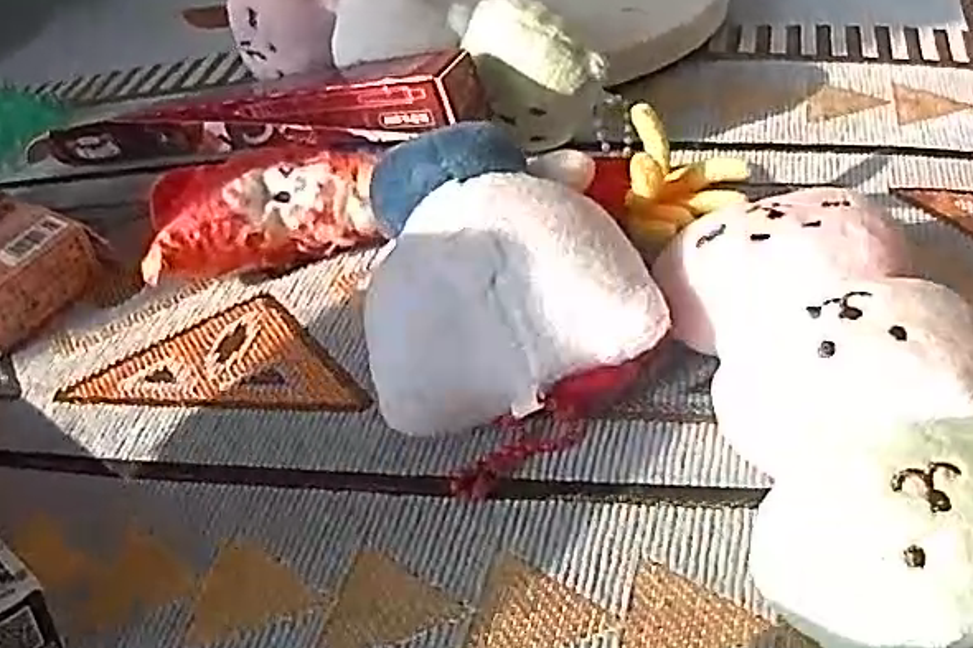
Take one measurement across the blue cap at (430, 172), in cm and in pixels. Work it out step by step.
Actual size ≈ 3.4 cm
Edges: (371, 202), (510, 133)
Size in pixels = √((510 − 371)² + (202 − 133)²) = 155 px
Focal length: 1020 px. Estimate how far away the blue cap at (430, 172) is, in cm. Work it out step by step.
Distance = focal length × actual size ÷ size in pixels = 1020 × 3.4 ÷ 155 = 22.4 cm
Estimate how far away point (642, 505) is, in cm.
18.9
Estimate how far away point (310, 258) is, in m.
0.26
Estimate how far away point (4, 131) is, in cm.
32.9
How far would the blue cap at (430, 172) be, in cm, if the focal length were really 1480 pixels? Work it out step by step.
Distance = focal length × actual size ÷ size in pixels = 1480 × 3.4 ÷ 155 = 32.5 cm
